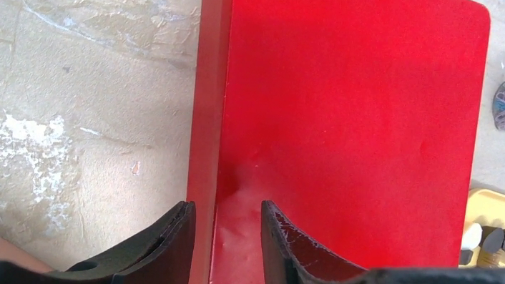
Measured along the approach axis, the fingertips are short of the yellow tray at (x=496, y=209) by 0.118 meters.
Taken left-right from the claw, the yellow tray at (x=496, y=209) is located 0.315 meters to the right.
